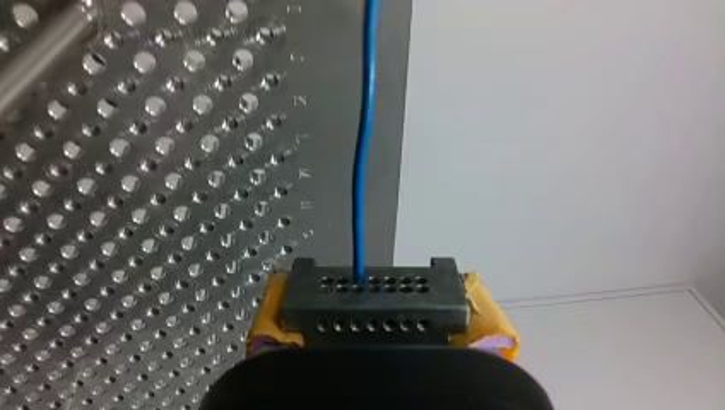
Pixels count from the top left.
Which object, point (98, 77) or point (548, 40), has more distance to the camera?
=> point (548, 40)
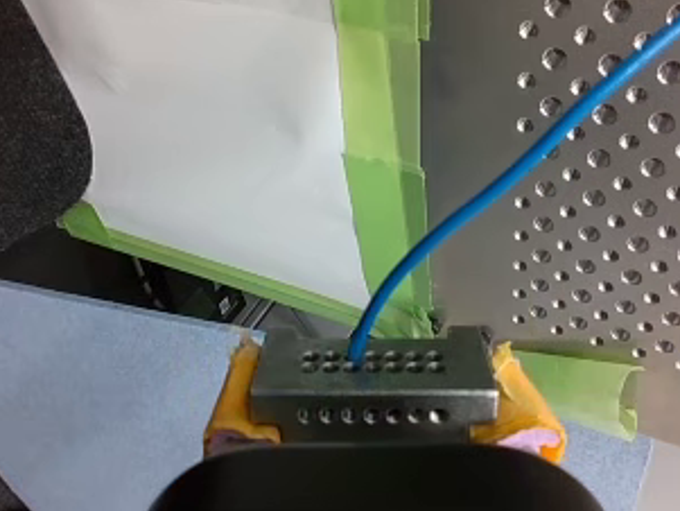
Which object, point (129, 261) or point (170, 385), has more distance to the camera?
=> point (129, 261)
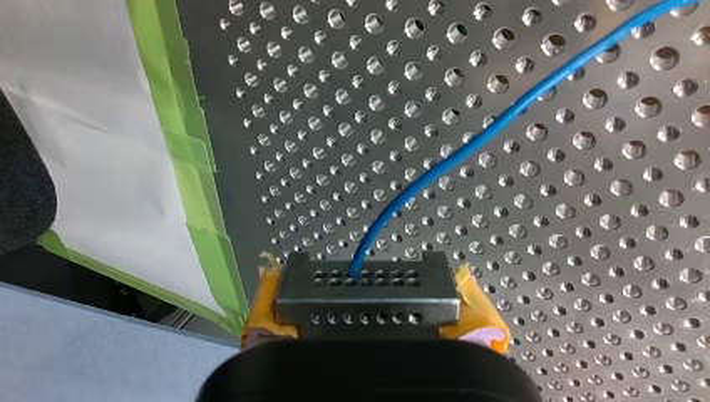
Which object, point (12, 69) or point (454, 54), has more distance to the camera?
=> point (12, 69)
